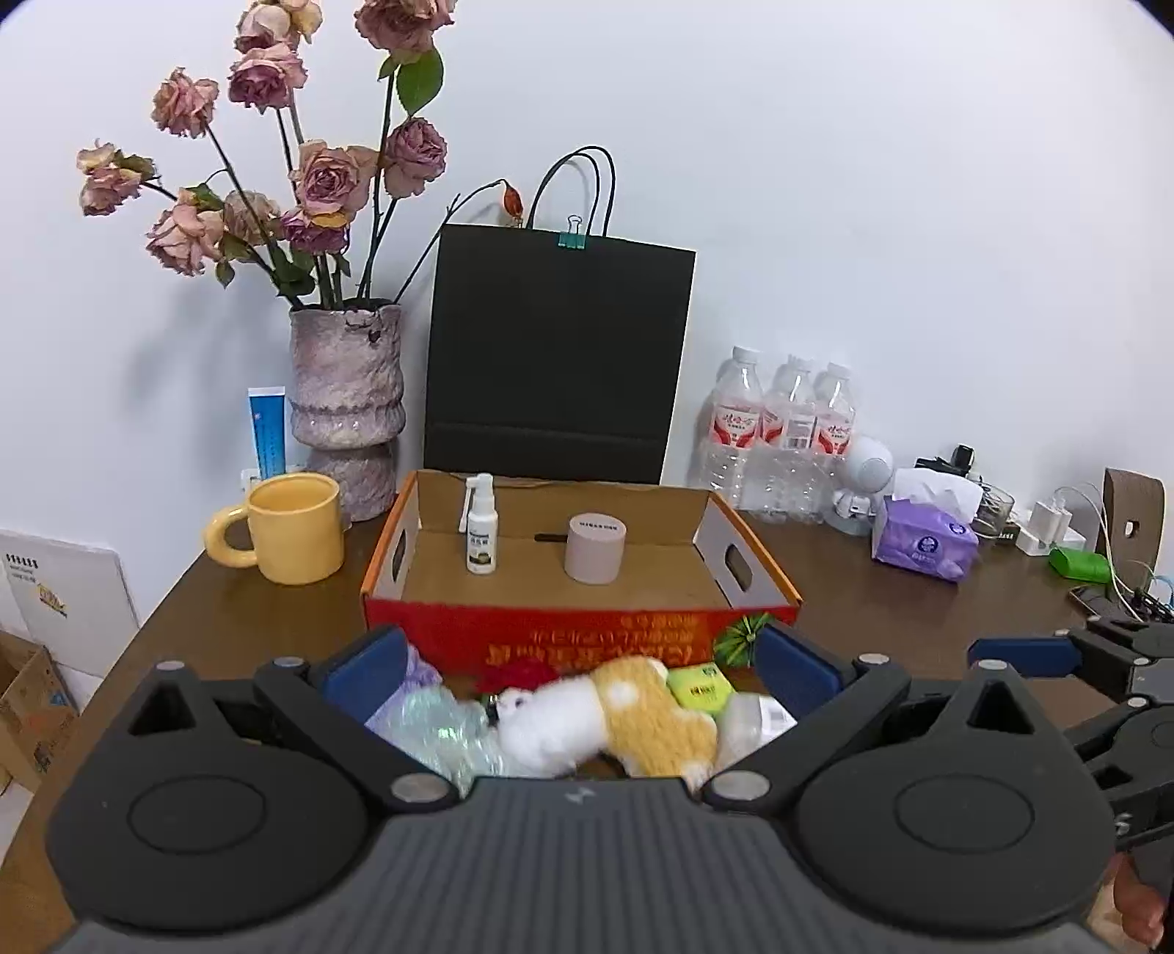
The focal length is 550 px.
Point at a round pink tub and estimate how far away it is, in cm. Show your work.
Location: (593, 547)
Opposite edges: (590, 585), (599, 513)
Size in pixels = sqrt((599 - 590)**2 + (585 - 513)**2) = 73 px
Actual size ~ 7.0 cm
Distance from the camera = focal length * actual size / size in pixels = 550 * 7.0 / 73 = 52.7 cm
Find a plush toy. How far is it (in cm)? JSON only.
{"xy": [615, 716], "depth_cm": 30.9}
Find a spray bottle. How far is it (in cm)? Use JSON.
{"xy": [481, 533], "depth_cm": 49.6}
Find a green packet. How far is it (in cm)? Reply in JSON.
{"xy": [700, 687], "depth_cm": 37.6}
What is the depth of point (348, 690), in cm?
10.3
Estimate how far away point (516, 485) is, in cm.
56.7
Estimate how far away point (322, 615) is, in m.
0.43
